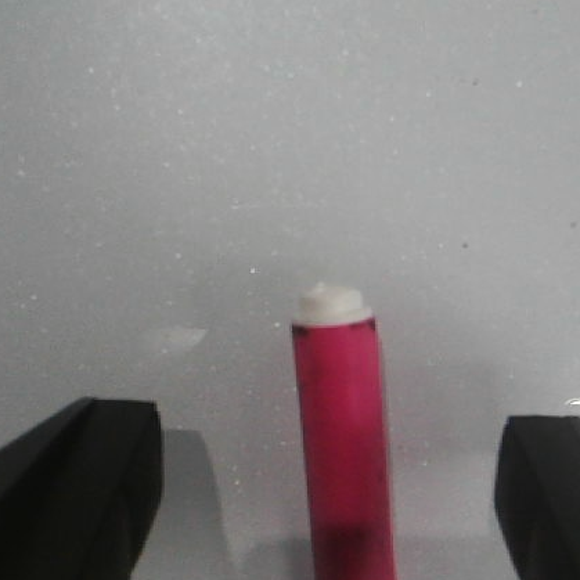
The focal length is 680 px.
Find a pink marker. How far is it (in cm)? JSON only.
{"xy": [341, 468], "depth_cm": 12.2}
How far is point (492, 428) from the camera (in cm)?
13.3
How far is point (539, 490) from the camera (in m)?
0.091
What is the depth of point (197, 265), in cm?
13.0
